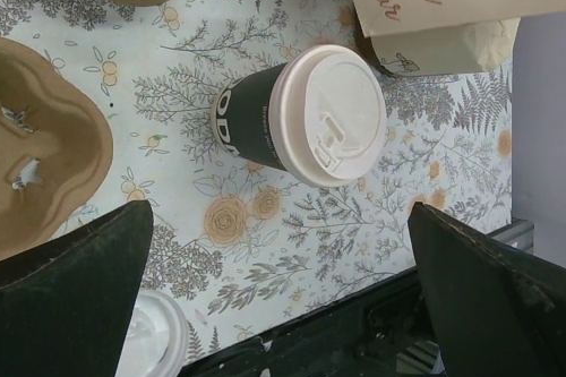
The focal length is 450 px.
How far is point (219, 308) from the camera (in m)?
0.364
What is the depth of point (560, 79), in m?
0.631
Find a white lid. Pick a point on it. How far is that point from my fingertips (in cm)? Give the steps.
Where the fingertips would meet: at (281, 214), depth ≈ 14.9 cm
White lid: at (328, 116), depth ≈ 26.5 cm
Forward = object depth - fingertip depth = 26.5 - 14.9 = 11.6 cm
Right of the fingertips ≈ 2.7 cm
Down from the fingertips ≈ -4.4 cm
Straight-line distance = √(forward² + right² + down²) = √(11.6² + 2.7² + (-4.4)²) = 12.7 cm
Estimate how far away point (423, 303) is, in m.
0.520
